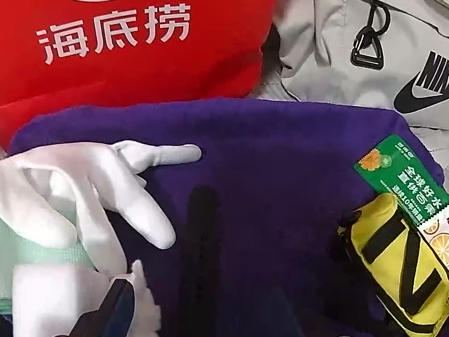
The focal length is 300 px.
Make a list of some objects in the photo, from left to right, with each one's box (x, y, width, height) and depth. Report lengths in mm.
black strap: [362, 207, 45, 57]; 175 mm
black strap: [399, 230, 43, 85]; 147 mm

